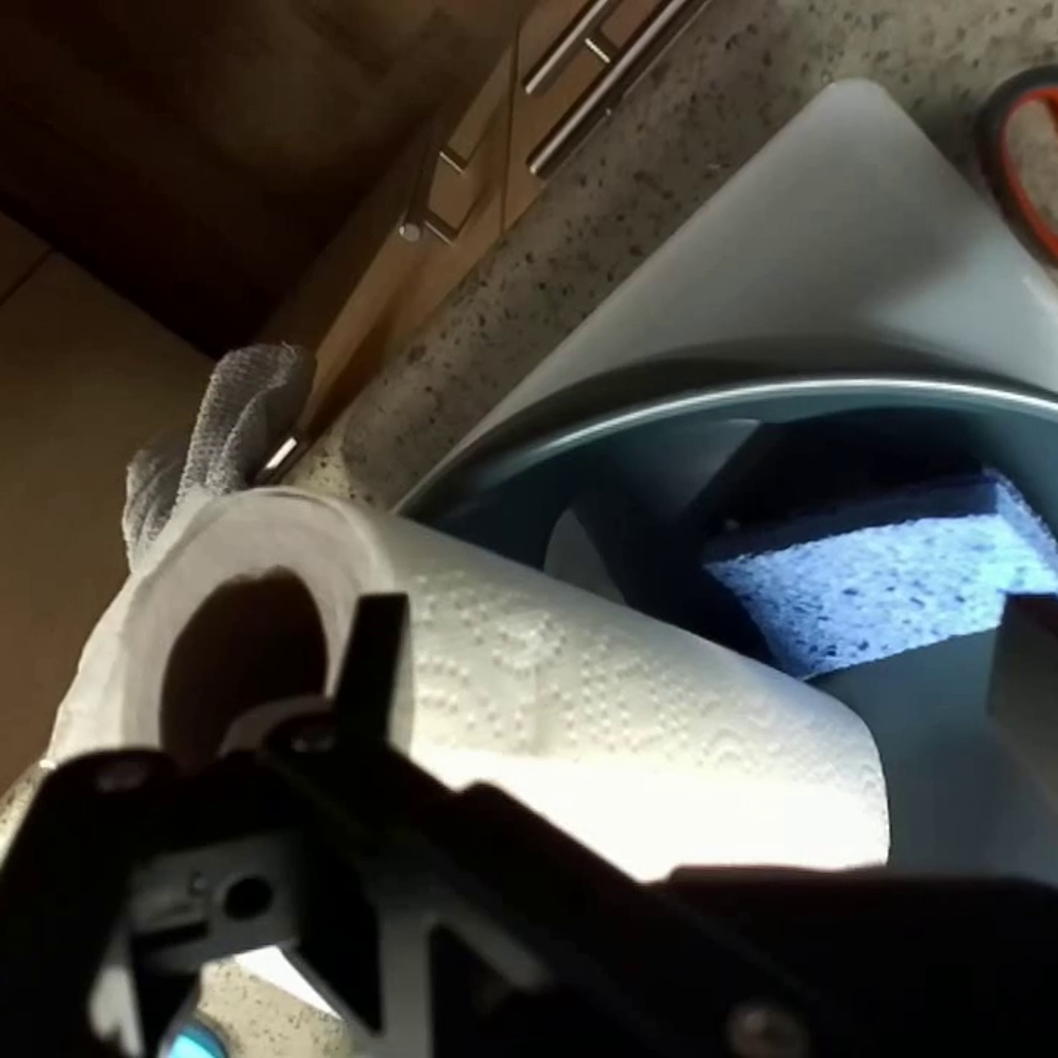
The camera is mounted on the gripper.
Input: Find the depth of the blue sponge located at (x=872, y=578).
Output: 35.8 cm.
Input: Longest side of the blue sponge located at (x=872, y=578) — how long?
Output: 10.3 cm.
